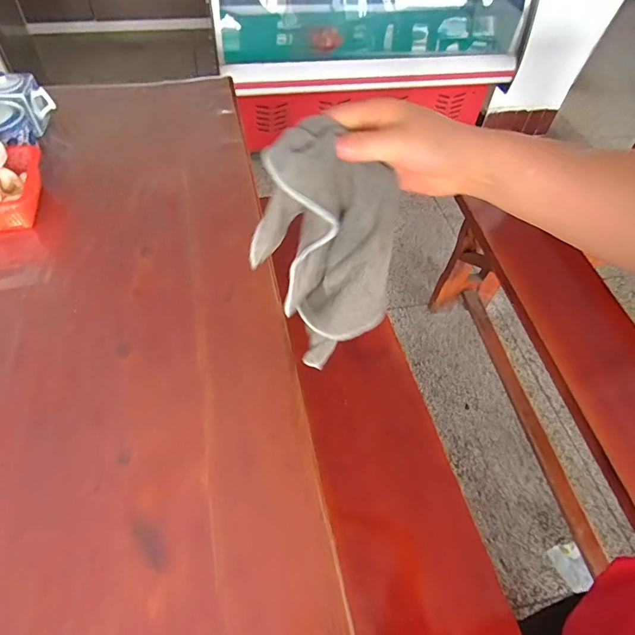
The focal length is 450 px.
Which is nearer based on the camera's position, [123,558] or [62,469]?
[123,558]

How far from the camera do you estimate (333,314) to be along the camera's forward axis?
429 millimetres

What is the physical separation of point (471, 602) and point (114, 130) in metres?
0.948

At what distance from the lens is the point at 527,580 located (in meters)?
1.033

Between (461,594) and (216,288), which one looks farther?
(461,594)

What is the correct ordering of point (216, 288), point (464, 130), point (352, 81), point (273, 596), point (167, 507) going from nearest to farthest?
point (464, 130) → point (273, 596) → point (167, 507) → point (216, 288) → point (352, 81)

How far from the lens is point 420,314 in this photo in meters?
1.545

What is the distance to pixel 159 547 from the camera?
404 mm

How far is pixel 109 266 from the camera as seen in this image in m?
0.596

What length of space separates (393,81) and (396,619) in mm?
1862

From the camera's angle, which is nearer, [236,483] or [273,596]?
[273,596]

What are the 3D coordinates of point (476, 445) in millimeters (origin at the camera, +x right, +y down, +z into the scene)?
(439, 354, 1239)

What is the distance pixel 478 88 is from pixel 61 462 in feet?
7.063

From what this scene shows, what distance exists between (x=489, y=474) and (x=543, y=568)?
0.231 meters

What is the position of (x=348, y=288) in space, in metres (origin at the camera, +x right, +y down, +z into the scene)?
(0.027, -0.026, 0.392)

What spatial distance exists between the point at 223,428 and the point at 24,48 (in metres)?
2.067

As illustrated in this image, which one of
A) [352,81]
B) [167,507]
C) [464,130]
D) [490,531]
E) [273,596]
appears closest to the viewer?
[464,130]

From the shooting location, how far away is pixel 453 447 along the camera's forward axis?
122.6 cm

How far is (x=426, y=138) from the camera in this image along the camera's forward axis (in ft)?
0.951

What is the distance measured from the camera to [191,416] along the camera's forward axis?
47.5 cm

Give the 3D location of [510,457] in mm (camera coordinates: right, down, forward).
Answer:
(529, 384, 1230)

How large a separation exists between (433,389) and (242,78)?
1317 millimetres

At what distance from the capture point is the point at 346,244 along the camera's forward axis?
0.370m
